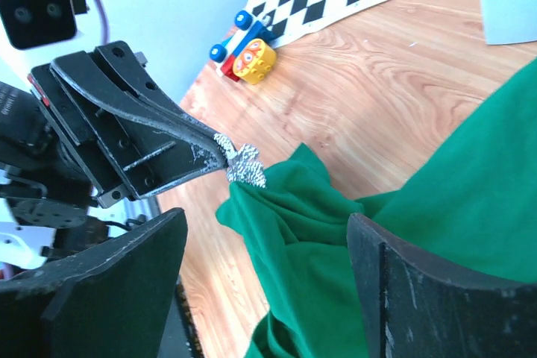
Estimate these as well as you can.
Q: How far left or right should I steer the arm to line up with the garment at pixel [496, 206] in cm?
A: 15.5 cm to the right.
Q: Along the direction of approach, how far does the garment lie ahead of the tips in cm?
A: 4.3 cm.
